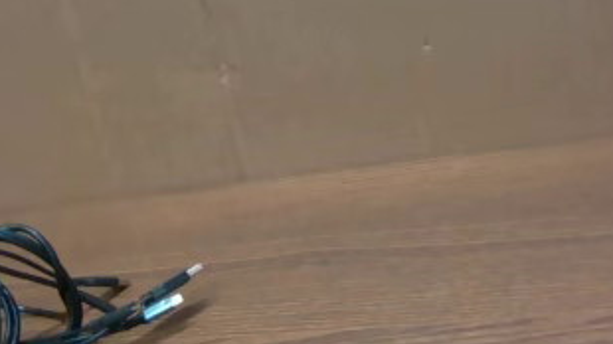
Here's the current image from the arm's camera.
Prompt: From this vantage point, how far off is point (x=451, y=307)?
Response: 0.410 metres

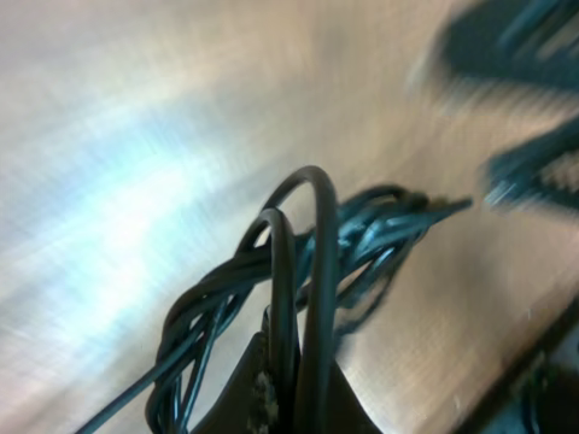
Prompt: From this vantage point, how far off is point (x=86, y=56)?
Response: 0.264 metres

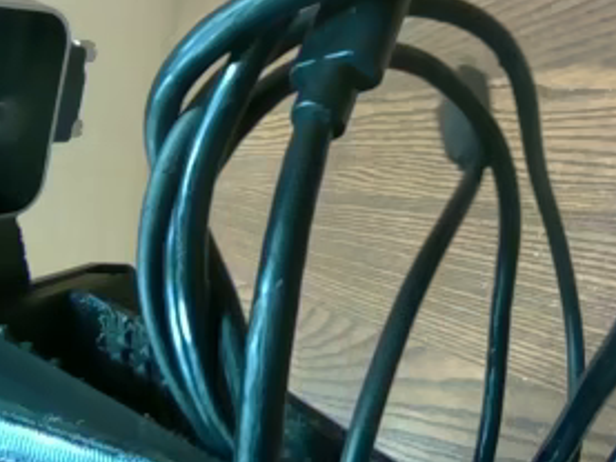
Prompt: From this vantage point, how far off is point (x=563, y=34)?
Response: 0.391 metres

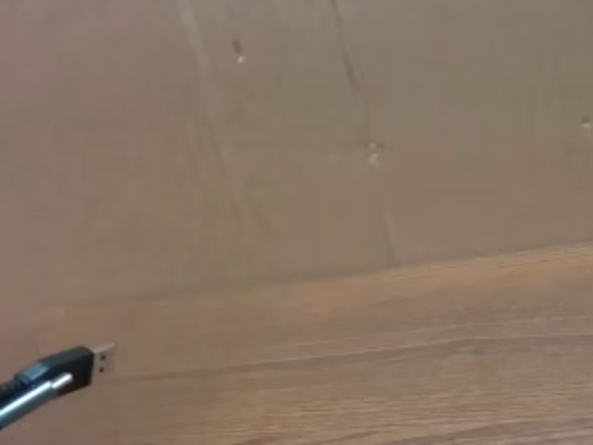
Prompt: From this vantage point, how far off is point (x=444, y=198)?
Response: 0.616 metres

